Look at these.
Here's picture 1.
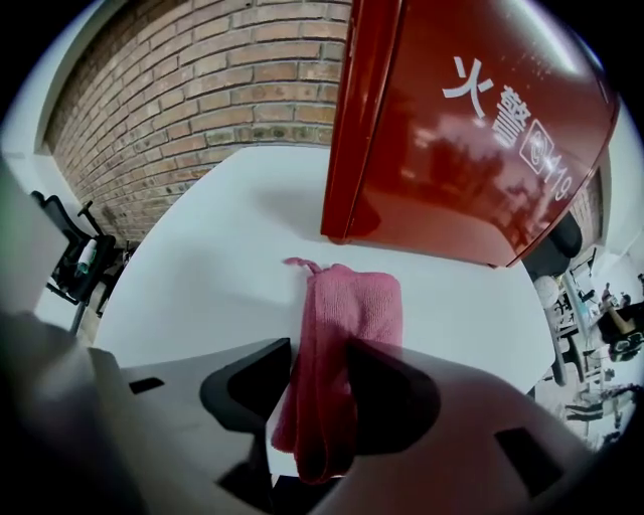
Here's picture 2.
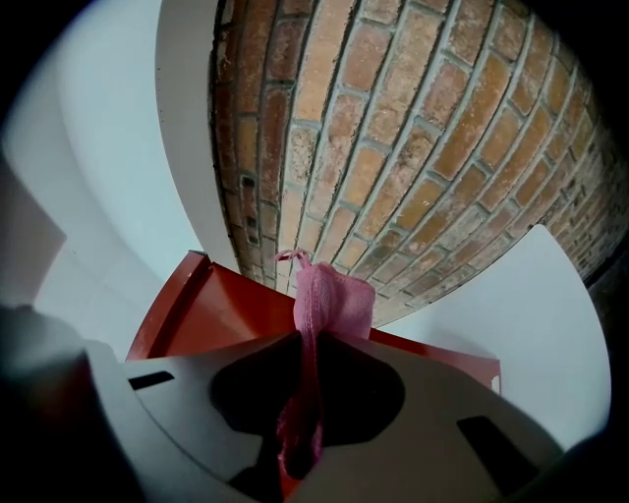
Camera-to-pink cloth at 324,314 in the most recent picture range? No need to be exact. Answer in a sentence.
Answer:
I'd say 106 mm.
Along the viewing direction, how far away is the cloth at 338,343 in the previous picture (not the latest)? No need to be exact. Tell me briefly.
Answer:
95 mm or so.
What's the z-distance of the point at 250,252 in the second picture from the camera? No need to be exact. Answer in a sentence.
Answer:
The depth is 532 mm.
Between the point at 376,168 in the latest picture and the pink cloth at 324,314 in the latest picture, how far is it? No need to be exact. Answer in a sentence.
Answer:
I get 246 mm.
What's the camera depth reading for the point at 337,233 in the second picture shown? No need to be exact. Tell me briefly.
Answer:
347 mm or so.
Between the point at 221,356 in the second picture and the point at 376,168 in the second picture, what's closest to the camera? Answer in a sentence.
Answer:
The point at 221,356 in the second picture is closer to the camera.
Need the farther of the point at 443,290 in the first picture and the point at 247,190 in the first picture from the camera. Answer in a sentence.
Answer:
That's the point at 247,190 in the first picture.
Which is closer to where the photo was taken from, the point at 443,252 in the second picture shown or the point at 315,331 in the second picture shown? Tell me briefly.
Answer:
The point at 315,331 in the second picture shown.
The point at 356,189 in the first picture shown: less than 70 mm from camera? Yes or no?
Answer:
no
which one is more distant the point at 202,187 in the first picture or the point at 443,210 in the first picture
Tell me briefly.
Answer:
Farther: the point at 202,187 in the first picture
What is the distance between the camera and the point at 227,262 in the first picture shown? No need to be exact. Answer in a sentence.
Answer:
The depth is 137 mm.
